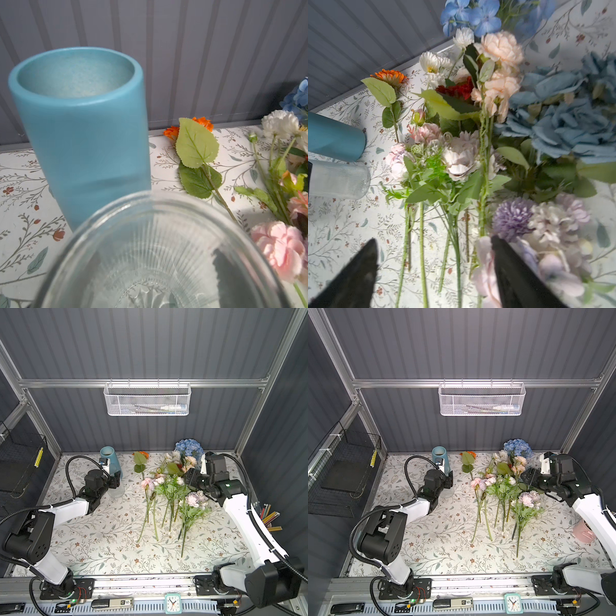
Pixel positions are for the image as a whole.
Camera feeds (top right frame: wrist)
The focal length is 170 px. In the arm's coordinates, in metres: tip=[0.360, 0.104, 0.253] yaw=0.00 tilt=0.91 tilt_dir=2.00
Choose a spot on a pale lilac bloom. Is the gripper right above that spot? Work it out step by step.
Pale lilac bloom: at (487, 266)
Going straight down, the gripper lands at: (491, 228)
Gap right in the picture ≈ 0.004 m
Gap up in the picture ≈ -0.028 m
Picture right, in the arm's axes = (cos(yaw), sin(yaw)) = (cos(0.00), sin(0.00)) = (1.000, 0.000)
Picture up, in the arm's axes = (-sin(yaw), cos(yaw)) = (0.000, 1.000)
Move = gap right × picture right + gap up × picture up = 0.004 × (1.000, 0.000) + (-0.028) × (0.000, 1.000) = (0.004, -0.028) m
Target = tip + move = (0.360, 0.104) + (0.004, -0.028) = (0.364, 0.076) m
Length of the move = √(0.004² + (-0.028)²) = 0.028 m
Lined up (within 0.02 m)? 0.028 ≥ 0.02, so no
